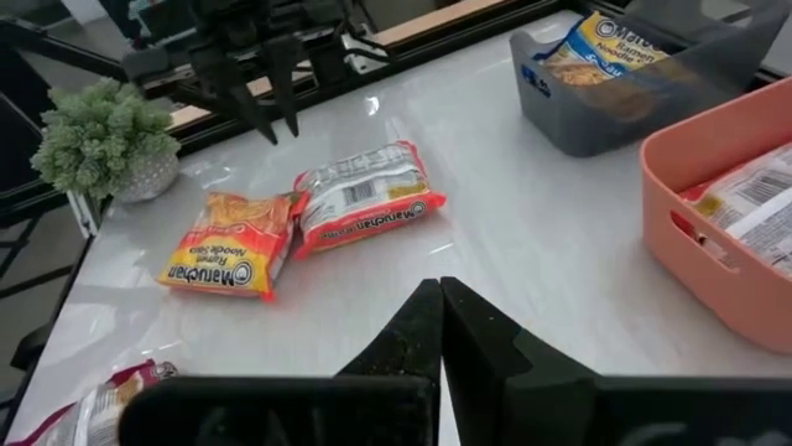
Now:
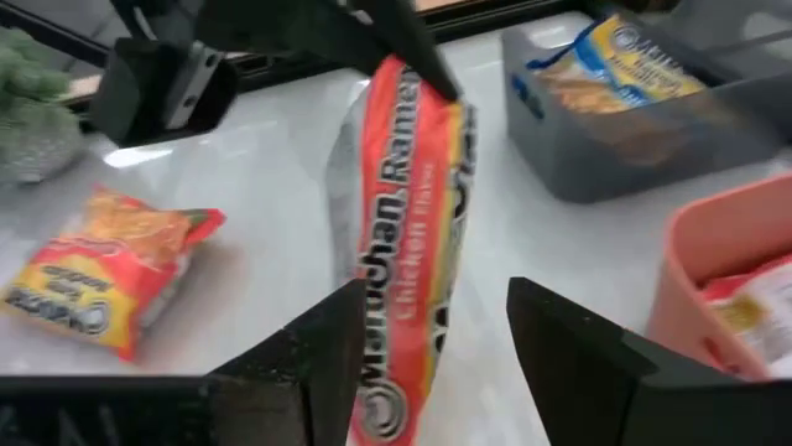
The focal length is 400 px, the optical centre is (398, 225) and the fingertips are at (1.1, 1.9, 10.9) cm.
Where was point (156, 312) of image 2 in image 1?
[278, 268]
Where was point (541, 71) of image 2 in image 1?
[544, 61]
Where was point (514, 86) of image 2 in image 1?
[524, 75]
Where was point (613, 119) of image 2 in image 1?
[603, 89]
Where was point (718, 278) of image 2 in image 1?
[690, 187]
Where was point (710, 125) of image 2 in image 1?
[679, 84]
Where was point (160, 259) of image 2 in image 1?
[276, 228]
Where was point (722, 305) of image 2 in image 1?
[693, 204]
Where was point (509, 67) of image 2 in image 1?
[518, 61]
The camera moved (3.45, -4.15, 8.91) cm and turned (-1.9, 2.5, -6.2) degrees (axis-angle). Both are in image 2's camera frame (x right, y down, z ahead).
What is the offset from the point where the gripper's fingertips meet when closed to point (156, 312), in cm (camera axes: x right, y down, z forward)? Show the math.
Match in image 1: (278, 268)
Lens distortion: small
With the camera's turn undone = (278, 268) rotated by (1.9, -2.5, 6.2) degrees = (256, 241)
Disparity in x = 256 - 156 = 100 px
Pixels from centre = 256 - 398 = -142 px
Depth = (focal length * move right - pixels from centre * move ahead) / disparity = (400 * 3.45 - (-142) * 8.91) / 100 = (1380 - (-1265.22)) / 100 = 2645.22 / 100 = 26.5 cm
Right of the camera ~ -16.2 cm
Down from the camera ~ 5.9 cm
From the fingertips = (right, down, depth) - fingertips = (-16.2, 5.9, 26.5) - (1.1, 1.9, 10.9) = (-17.3, 4.0, 15.6) cm
Would the fingertips close on that exact spot? no
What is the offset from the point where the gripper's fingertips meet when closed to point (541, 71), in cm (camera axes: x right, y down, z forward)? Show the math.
Match in image 1: (544, 61)
Lens distortion: small
With the camera's turn undone = (544, 61) rotated by (1.9, -2.5, 6.2) degrees = (544, 64)
Disparity in y = 64 - 71 = -7 px, too small to triangulate
Depth by eye ~ 31.2 cm
Right of the camera ~ 11.3 cm
Down from the camera ~ -12.1 cm
From the fingertips = (right, down, depth) - fingertips = (11.3, -12.1, 31.2) - (1.1, 1.9, 10.9) = (10.2, -14.0, 20.3) cm
Would the fingertips close on that exact spot? no
